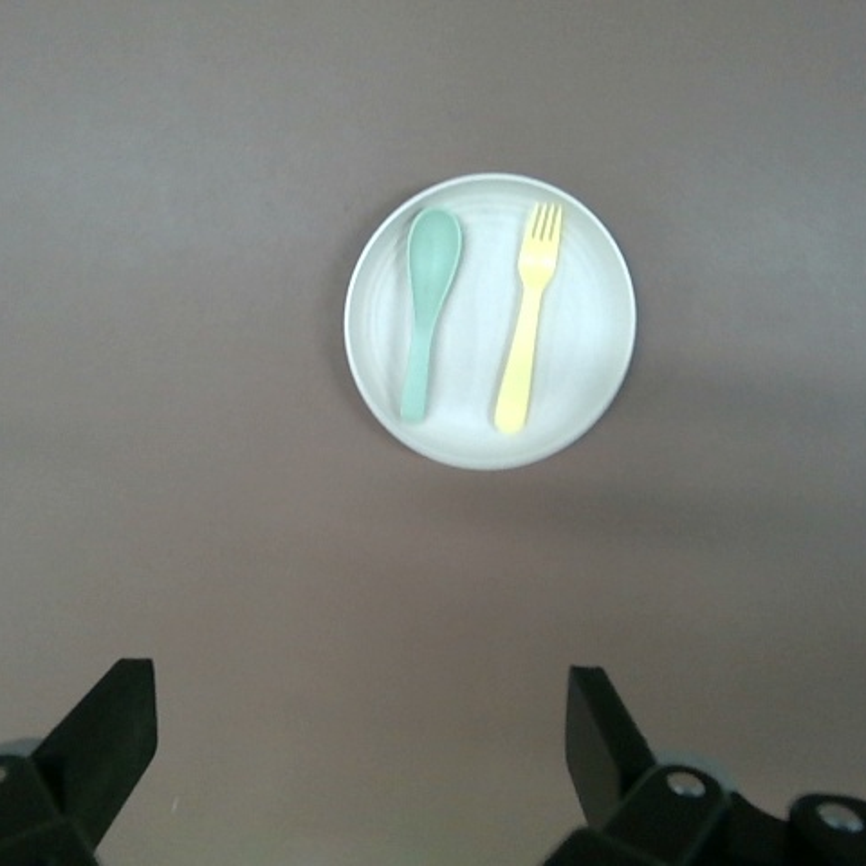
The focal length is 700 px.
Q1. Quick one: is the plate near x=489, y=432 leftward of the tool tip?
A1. Nope.

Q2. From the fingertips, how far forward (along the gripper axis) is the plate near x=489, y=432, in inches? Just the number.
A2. 14.0

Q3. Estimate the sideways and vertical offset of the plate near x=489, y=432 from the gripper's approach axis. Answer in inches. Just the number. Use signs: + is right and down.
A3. (2.8, -1.5)

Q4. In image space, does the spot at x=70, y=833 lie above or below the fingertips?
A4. Below.

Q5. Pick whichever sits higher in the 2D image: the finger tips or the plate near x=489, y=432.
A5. The plate near x=489, y=432.

